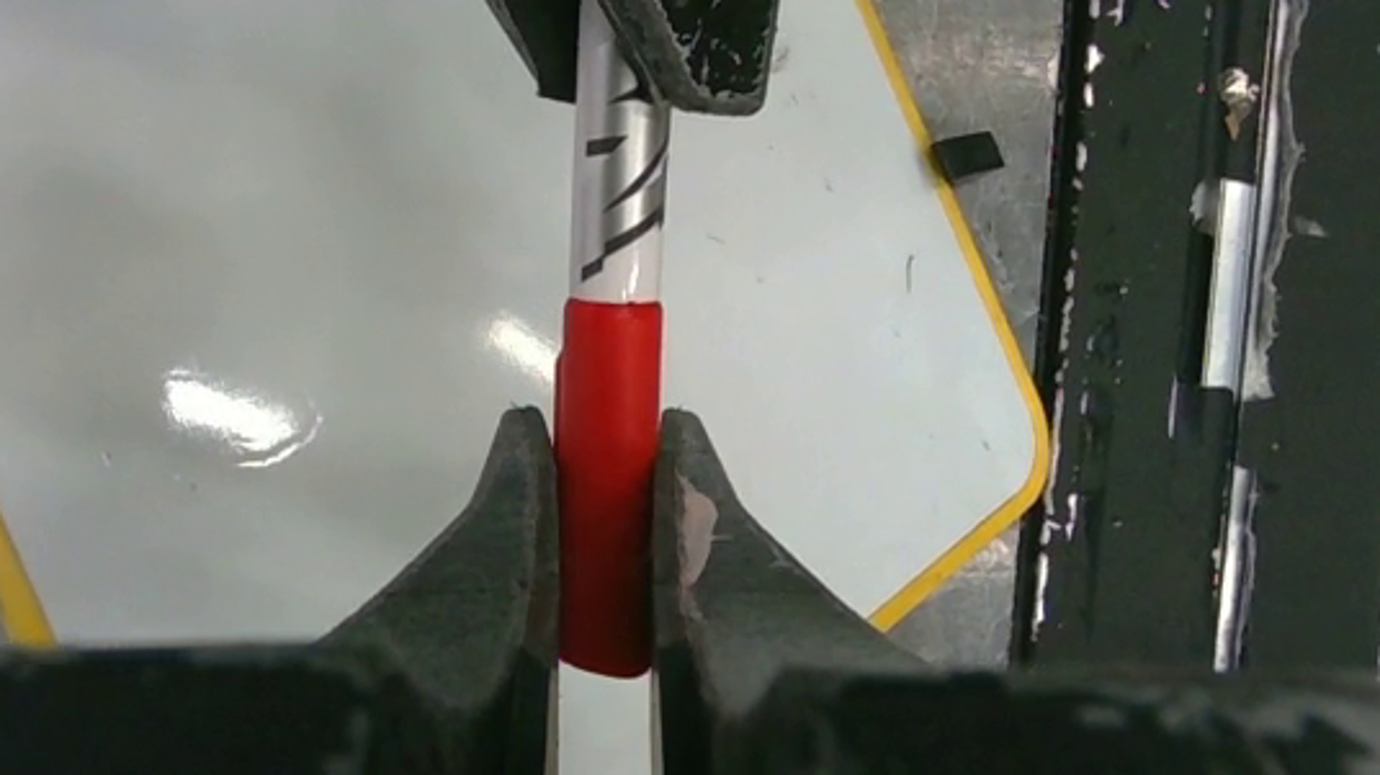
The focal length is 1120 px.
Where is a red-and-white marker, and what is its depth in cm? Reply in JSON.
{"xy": [621, 124], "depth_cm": 11.4}
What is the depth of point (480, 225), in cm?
24.6
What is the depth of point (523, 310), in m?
0.248
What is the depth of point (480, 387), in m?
0.238
